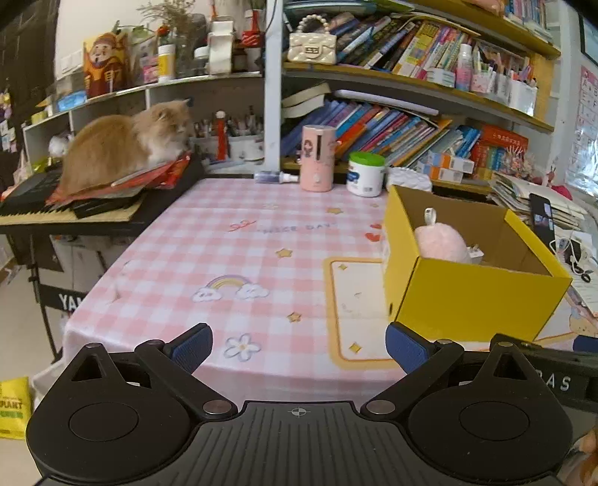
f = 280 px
To fit around the pink canister at x=318, y=144, the fingers should spread 3 inches.
In this image, the depth of the phone at x=538, y=218 is roughly 20 inches.
Comparing the pink canister at x=318, y=144 and the fluffy pink plush at x=439, y=240, the more distant object is the pink canister.
From the viewpoint of this photo, the yellow cardboard box at x=509, y=294 is 10 inches away.
